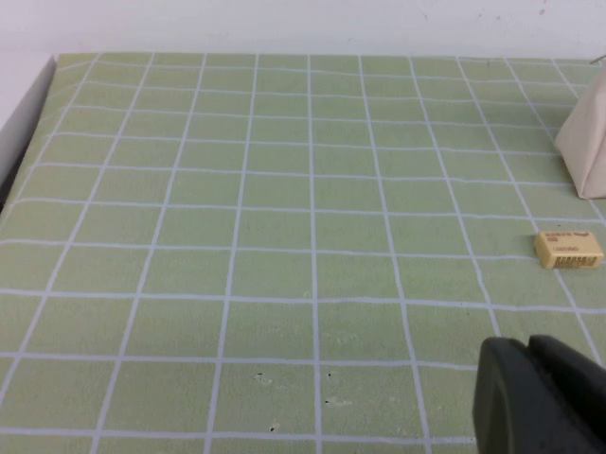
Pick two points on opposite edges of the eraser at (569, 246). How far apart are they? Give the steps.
True span ≈ 2.3 cm
Endpoints: (569, 232), (569, 268)
Apparent span = 268 − 232 = 36 px
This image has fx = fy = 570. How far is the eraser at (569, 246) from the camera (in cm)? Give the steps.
Distance from the camera = focal length × true span / apparent span = 570 × 2.3 / 36 = 36.4 cm
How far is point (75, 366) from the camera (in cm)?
29.0
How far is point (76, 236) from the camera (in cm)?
36.3
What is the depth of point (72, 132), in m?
0.456
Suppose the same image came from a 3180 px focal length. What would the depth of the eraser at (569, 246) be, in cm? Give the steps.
Distance from the camera = focal length × true span / apparent span = 3180 × 2.3 / 36 = 203.2 cm
